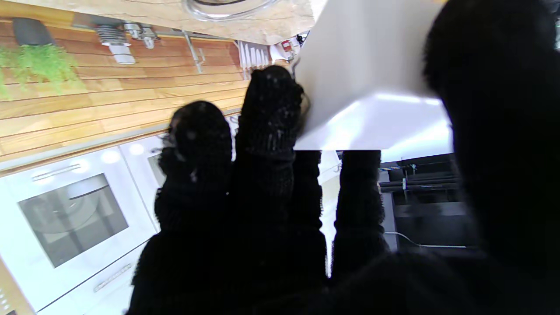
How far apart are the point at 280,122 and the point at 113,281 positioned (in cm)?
55.9

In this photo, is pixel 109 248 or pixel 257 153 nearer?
pixel 257 153

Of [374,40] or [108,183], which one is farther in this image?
[108,183]

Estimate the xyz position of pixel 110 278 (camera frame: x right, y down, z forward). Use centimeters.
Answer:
(-32.5, 23.3, 45.3)

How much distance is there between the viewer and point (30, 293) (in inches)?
14.32

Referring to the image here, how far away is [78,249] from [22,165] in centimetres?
16.9

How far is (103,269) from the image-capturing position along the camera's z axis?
1.469 feet

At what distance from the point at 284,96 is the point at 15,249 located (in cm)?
52.8

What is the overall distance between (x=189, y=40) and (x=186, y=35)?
1.5cm

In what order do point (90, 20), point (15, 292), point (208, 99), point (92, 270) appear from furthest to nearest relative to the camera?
1. point (208, 99)
2. point (90, 20)
3. point (92, 270)
4. point (15, 292)

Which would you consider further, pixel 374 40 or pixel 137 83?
pixel 137 83

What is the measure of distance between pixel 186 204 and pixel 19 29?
0.61m

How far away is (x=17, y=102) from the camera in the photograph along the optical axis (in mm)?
397

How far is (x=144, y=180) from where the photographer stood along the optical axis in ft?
1.78

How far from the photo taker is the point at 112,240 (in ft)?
1.54

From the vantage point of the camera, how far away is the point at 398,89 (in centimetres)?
6.2

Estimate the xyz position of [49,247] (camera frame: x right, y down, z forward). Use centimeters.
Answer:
(-38.6, 15.3, 39.4)

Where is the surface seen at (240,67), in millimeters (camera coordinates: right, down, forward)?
(-147, -337, 906)

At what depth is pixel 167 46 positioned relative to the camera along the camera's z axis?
66.5cm

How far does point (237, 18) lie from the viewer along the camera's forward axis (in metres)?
0.24

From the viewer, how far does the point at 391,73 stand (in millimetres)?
62

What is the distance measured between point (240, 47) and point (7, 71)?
2.147 feet

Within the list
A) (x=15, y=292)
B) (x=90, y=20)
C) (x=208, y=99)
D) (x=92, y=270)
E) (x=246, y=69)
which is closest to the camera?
(x=15, y=292)
